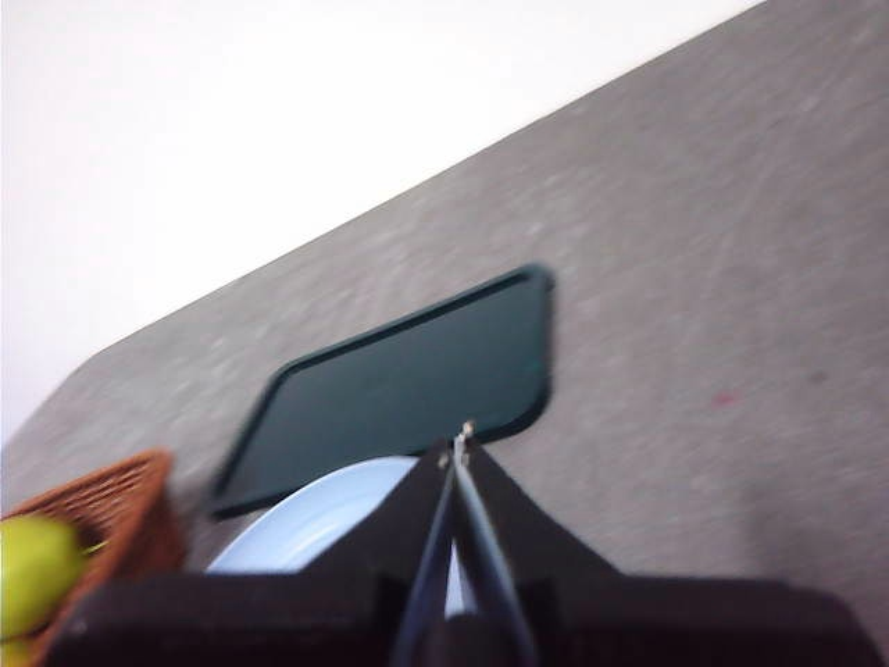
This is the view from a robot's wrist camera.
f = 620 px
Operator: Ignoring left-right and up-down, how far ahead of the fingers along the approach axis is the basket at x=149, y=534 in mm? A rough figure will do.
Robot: 203
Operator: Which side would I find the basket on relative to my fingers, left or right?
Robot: left
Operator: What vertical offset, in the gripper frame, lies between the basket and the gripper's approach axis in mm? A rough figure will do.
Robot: 177 down
